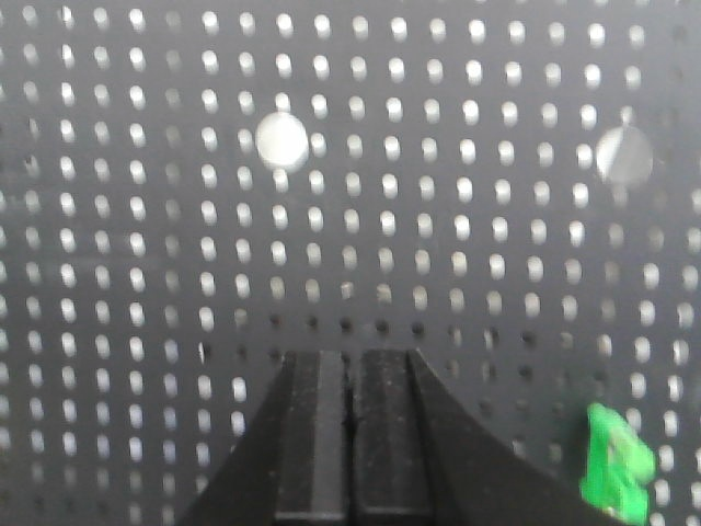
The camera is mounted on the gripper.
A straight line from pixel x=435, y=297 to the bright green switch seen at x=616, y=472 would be 9.0 cm long.
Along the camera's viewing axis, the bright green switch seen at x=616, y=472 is 20.0 cm out.
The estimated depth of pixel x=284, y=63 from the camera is 21.4 cm.
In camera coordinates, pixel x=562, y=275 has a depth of 21.7 cm.
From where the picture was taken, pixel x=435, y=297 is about 22.1 cm away.
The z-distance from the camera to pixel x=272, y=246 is 22.2 cm.
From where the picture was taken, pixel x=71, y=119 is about 22.2 cm away.
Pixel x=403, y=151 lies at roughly 21.5 cm from the camera.
